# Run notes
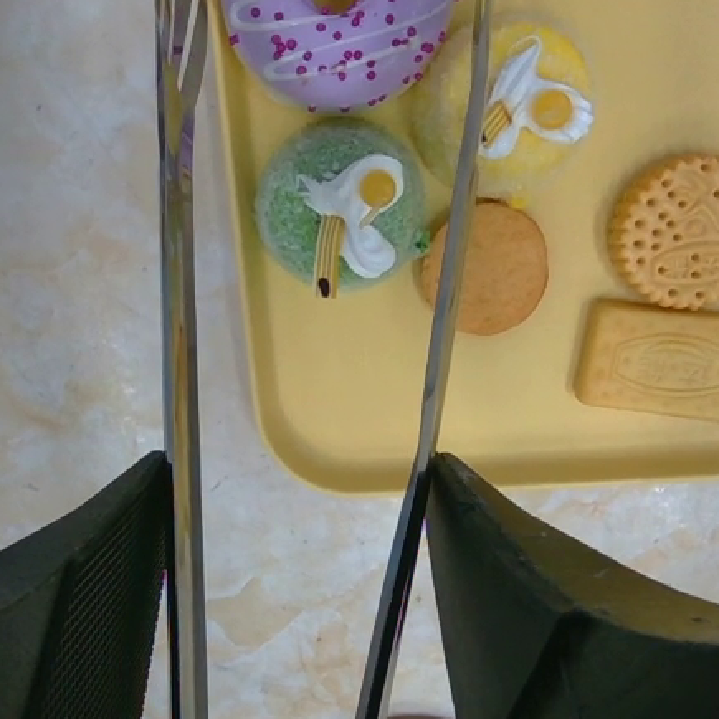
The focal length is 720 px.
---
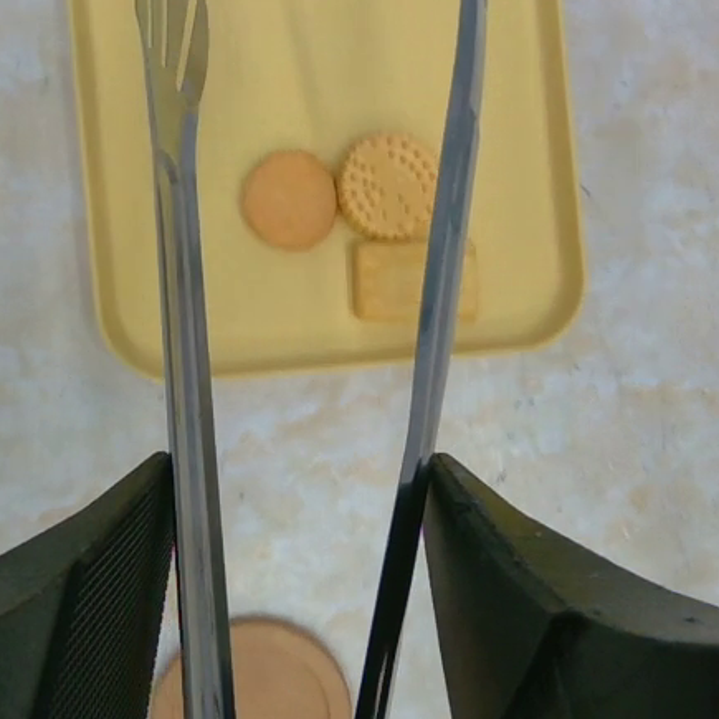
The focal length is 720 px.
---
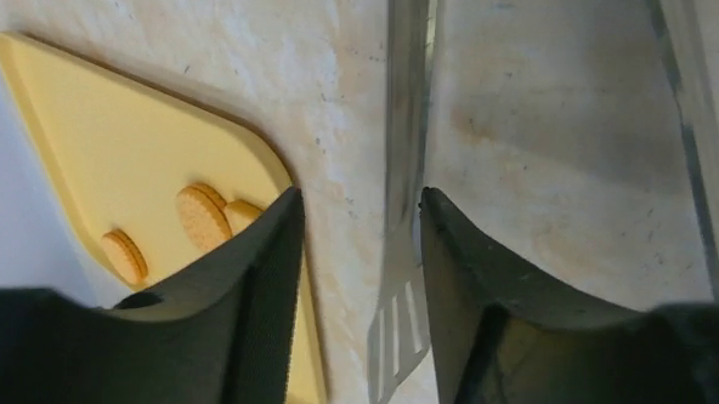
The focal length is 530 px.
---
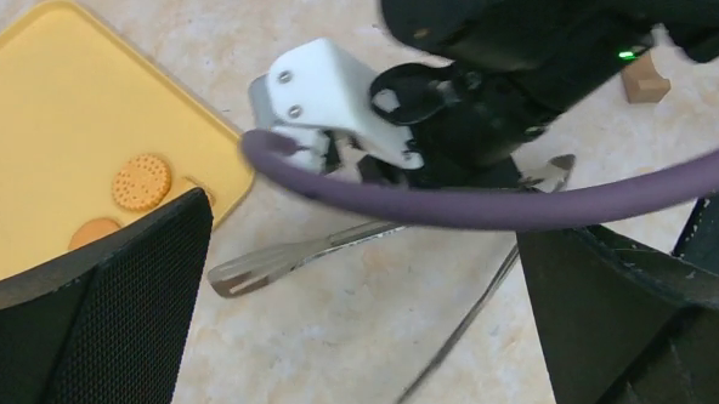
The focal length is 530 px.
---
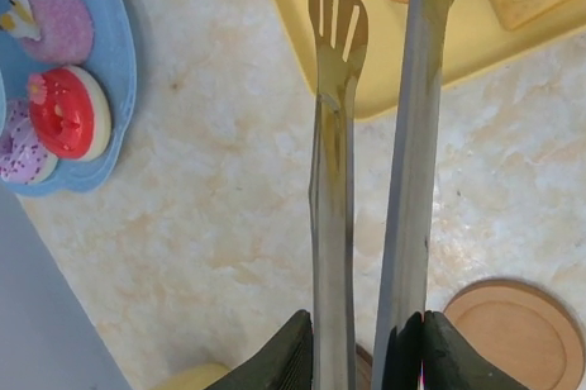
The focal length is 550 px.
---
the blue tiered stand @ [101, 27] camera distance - 38 cm
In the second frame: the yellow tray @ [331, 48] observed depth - 32 cm
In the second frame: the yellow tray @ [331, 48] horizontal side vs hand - Right
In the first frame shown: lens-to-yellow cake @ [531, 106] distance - 20 cm
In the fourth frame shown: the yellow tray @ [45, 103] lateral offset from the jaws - Left: 29 cm
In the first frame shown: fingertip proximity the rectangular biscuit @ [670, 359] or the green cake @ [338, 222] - The green cake
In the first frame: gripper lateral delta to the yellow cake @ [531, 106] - Right: 6 cm
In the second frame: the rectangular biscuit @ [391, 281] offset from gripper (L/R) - Right: 4 cm
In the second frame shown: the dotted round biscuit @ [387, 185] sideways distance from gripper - Right: 4 cm
